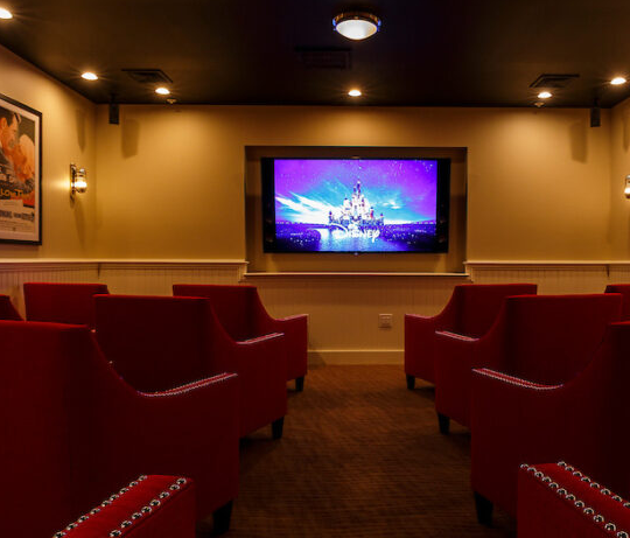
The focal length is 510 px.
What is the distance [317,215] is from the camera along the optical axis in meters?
5.86

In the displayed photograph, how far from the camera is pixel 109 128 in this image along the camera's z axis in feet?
19.5

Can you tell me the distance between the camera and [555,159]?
5660mm

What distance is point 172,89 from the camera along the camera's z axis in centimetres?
539

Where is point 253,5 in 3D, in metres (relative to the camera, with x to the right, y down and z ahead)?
(-0.42, -1.84, 3.60)

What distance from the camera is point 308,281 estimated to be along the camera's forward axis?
564cm

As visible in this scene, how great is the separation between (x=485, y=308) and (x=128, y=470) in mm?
2307

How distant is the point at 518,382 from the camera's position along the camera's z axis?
71.2 inches

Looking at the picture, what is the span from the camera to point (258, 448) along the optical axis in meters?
3.07

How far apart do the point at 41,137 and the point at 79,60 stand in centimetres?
82

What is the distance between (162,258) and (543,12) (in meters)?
4.48

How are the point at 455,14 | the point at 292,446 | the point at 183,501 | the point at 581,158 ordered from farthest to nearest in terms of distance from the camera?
the point at 581,158, the point at 455,14, the point at 292,446, the point at 183,501

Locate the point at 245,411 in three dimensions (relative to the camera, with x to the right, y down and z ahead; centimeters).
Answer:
(-37, 78, 284)

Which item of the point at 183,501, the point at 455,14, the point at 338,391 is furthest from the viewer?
the point at 338,391

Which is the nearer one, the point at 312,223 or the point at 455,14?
the point at 455,14

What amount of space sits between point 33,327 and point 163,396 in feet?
1.66

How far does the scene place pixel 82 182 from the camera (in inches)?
215

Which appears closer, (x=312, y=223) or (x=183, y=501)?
(x=183, y=501)

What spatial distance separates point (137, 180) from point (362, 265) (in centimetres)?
273

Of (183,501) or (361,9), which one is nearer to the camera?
(183,501)

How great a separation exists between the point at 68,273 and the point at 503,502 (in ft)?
15.7

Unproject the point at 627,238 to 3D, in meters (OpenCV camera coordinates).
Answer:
(3.39, -0.33, 5.28)

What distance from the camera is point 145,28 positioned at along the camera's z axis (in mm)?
3985
